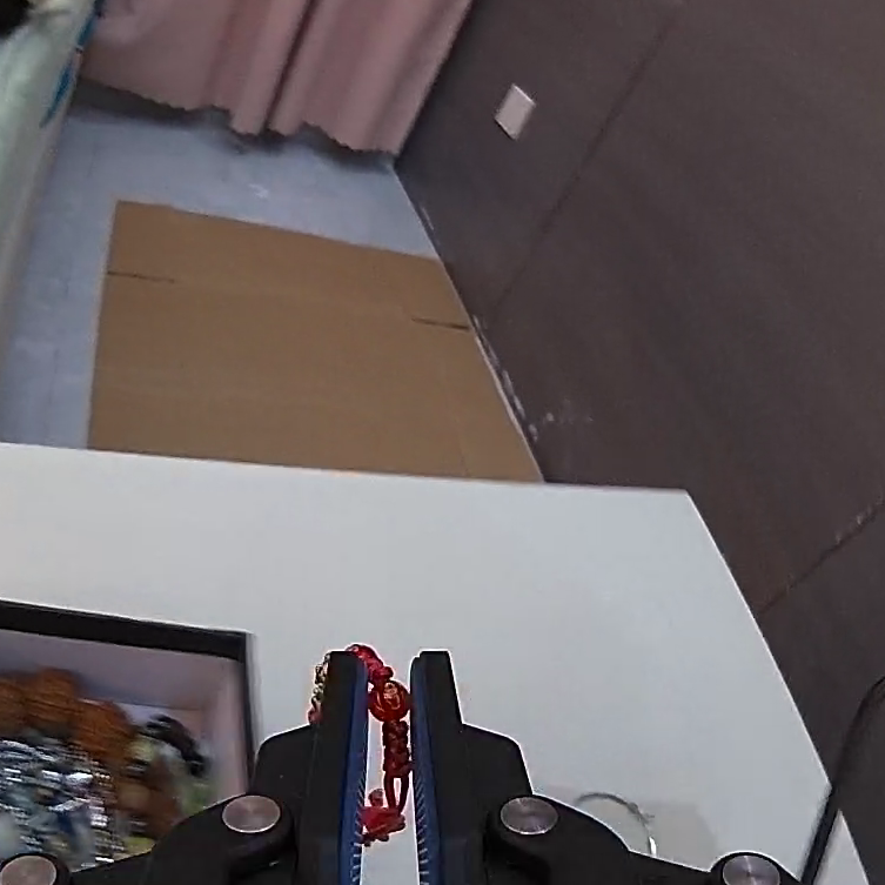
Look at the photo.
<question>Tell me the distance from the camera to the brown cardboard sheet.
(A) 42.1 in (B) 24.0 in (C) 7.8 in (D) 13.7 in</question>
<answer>A</answer>
